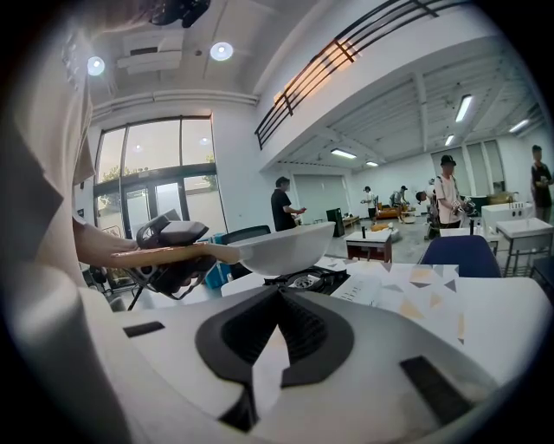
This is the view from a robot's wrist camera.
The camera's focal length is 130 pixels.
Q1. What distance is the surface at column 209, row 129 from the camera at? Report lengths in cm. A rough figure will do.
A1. 323

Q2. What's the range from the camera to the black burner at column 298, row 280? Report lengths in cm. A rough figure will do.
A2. 41

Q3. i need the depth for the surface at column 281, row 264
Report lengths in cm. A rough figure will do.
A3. 24

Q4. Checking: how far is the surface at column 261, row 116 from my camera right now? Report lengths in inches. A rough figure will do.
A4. 133

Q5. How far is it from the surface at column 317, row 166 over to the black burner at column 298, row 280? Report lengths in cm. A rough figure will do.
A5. 527

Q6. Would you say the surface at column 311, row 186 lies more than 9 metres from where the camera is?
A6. no

